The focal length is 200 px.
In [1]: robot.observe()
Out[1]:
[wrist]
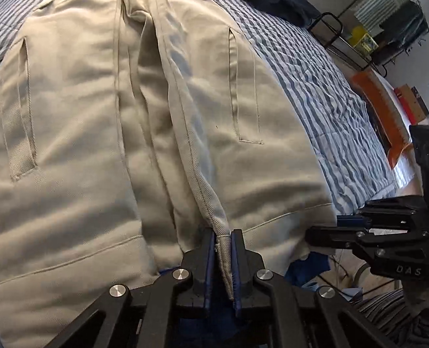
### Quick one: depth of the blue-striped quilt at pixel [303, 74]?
0.311 m.

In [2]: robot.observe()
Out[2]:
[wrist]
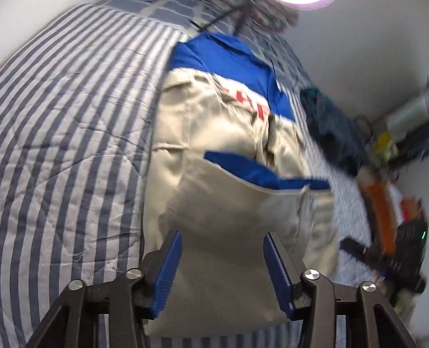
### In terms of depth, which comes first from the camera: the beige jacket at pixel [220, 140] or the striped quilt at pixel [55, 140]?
The striped quilt.

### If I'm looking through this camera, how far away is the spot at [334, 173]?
0.500 m.

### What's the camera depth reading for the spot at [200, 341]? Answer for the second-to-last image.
0.096 m.

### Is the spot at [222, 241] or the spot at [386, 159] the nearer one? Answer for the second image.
The spot at [222, 241].

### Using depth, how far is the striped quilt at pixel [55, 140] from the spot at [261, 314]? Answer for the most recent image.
0.275 m.

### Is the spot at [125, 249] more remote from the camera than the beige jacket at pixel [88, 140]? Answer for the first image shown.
No.

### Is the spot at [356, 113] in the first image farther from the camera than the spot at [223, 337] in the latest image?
Yes.

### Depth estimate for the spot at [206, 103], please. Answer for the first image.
0.165 m.

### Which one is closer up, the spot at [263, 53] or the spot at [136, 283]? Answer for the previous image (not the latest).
The spot at [136, 283].

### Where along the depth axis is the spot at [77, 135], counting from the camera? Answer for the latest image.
0.184 m.

